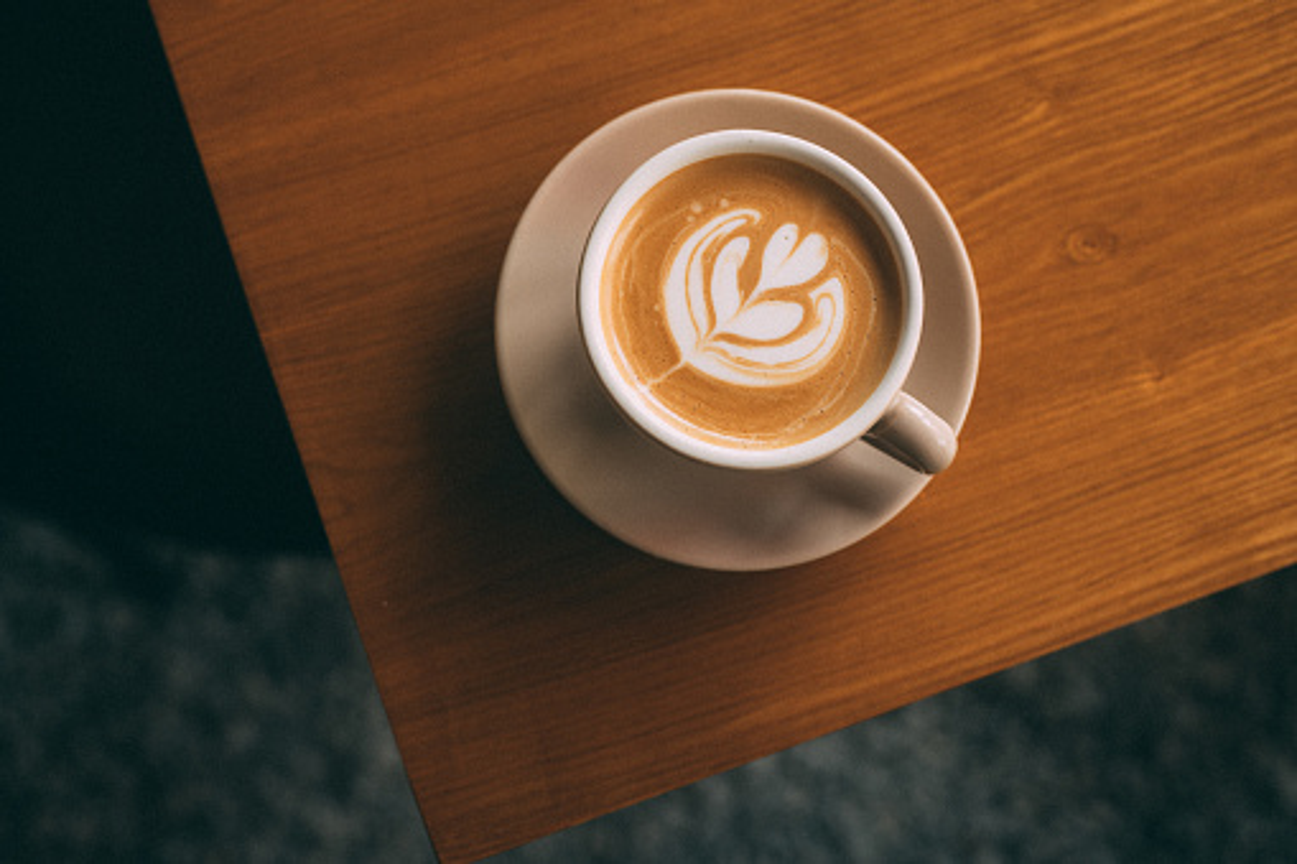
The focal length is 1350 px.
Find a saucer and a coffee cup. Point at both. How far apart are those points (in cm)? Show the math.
Saucer: pixel (648, 467), depth ≈ 40.3 cm
Coffee cup: pixel (758, 307), depth ≈ 39.0 cm
Gap across the image ≈ 5.6 cm
Depth gap = 40.3 - 39.0 = 1.3 cm
Straight-line distance = √(gap across the image² + depth gap²) = √(5.6² + 1.3²) = 5.7 cm
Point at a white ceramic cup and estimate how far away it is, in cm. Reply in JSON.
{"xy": [870, 416], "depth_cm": 37.4}
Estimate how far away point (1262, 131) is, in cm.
45.6
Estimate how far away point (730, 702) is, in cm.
43.4
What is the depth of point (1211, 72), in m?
0.455
